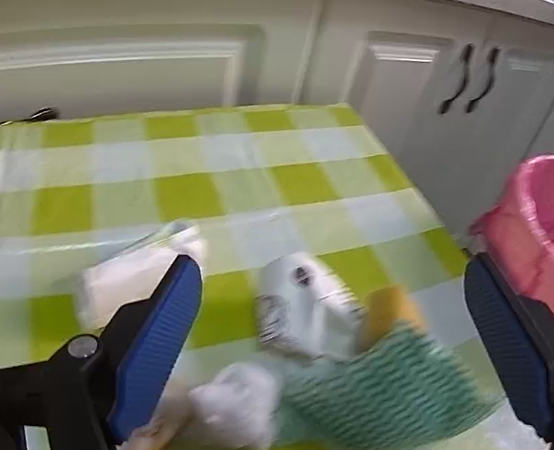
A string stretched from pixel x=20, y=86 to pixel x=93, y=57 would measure 9.2 centimeters.
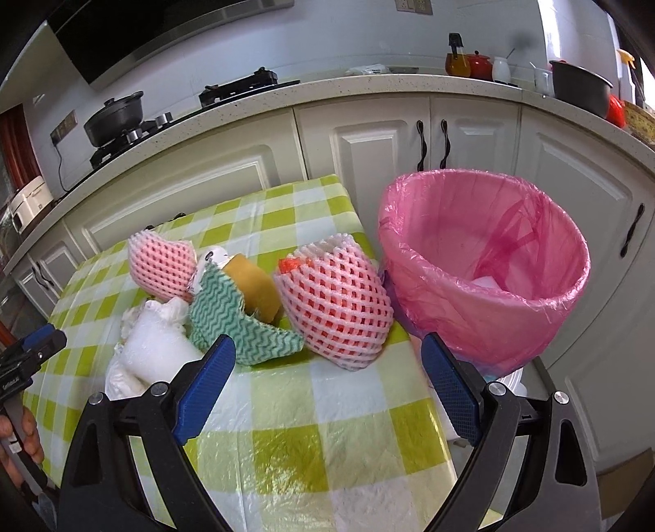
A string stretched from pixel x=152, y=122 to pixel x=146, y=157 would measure 44.5 centimeters.
